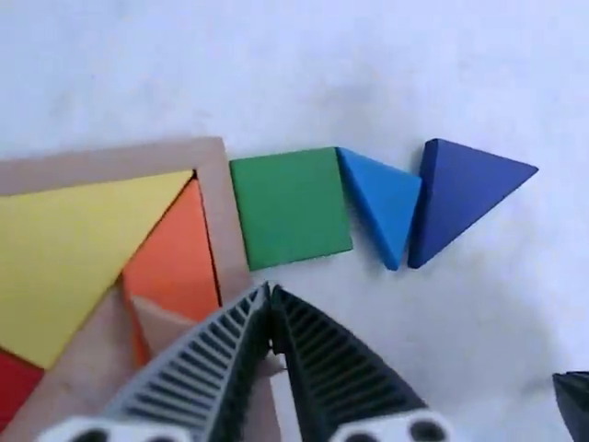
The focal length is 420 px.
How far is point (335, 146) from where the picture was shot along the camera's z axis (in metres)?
0.13

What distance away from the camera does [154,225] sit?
119mm

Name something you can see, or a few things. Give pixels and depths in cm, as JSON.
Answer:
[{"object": "worktop", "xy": [275, 65], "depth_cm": 13.4}, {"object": "wooden tray", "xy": [213, 183], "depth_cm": 12.4}]

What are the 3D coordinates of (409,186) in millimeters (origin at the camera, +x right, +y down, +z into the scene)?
(41, -10, 139)

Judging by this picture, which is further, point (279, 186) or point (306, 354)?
point (279, 186)

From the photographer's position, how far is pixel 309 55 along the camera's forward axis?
0.14m

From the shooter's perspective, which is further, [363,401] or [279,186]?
[279,186]

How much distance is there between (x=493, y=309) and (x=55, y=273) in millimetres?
140

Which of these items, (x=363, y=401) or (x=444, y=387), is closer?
(x=363, y=401)

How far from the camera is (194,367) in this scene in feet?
0.30

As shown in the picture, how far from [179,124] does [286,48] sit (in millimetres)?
42

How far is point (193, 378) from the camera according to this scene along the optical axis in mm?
91

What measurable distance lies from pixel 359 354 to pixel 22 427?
3.68 inches

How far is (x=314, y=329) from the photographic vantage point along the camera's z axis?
0.10 metres

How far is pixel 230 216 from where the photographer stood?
0.412 ft

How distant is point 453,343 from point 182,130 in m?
0.11

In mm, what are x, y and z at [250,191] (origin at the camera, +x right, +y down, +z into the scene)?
(-10, -7, 125)

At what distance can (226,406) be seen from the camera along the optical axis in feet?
0.28
